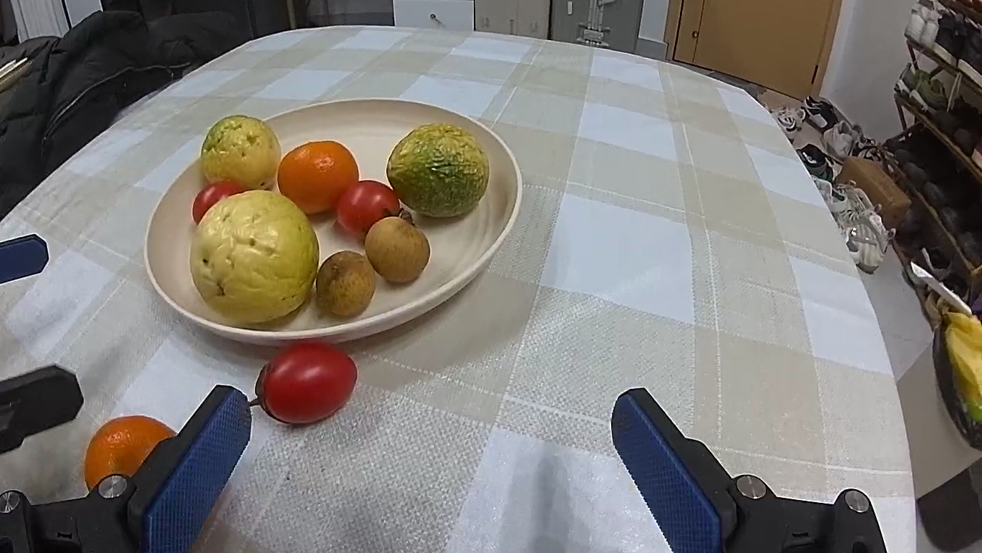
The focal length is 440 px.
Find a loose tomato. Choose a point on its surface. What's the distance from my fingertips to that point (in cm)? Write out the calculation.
Where the fingertips would meet: pixel (434, 393), depth: about 12.9 cm
Loose tomato: pixel (309, 382), depth: about 14.6 cm
Forward = object depth - fingertip depth = 14.6 - 12.9 = 1.7 cm
Right of the fingertips: about -4.3 cm
Down from the fingertips: about 0.2 cm
Total distance = sqrt(forward^2 + right^2 + down^2) = sqrt(1.7^2 + (-4.3)^2 + 0.2^2) = 4.6 cm
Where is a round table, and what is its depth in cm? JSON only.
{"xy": [662, 221], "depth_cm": 23.6}
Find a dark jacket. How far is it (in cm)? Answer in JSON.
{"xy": [75, 92], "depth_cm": 54.2}
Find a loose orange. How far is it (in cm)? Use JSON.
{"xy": [125, 450], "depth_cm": 10.6}
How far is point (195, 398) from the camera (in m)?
0.162
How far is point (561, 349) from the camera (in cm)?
17.8
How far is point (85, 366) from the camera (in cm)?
17.0
